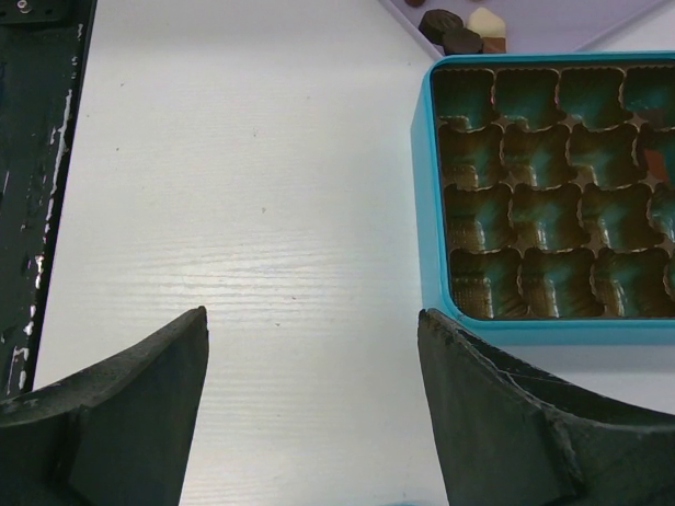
Q1. How far off is the teal box at (594, 245) from the hand's fingertips?
A1. Roughly 0.213 m.

Q2. Does the chocolate at (462, 43) lie left or right of the jaws?
A2. Looks like right.

Q3. What's the z-distance of the lilac tray at (552, 26) from the camera?
A3. Around 0.386 m.

Q4. What's the forward offset of the chocolate at (462, 43) from the fingertips along the tool axis?
A4. 0.276 m along the approach axis.

Q5. Looking at this frame, should the TCP go left to align with the lilac tray at (552, 26)?
A5. no

